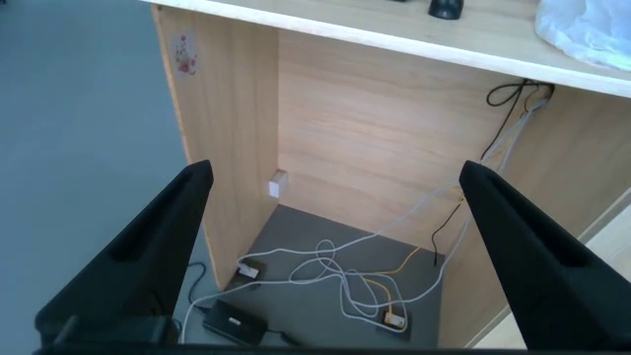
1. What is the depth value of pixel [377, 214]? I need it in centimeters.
132.7
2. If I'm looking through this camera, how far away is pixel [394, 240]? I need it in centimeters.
136.4
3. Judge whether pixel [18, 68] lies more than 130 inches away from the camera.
no
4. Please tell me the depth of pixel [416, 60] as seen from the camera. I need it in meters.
0.924
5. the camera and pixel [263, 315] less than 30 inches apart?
no
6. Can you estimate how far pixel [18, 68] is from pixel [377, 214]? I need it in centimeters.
228.2
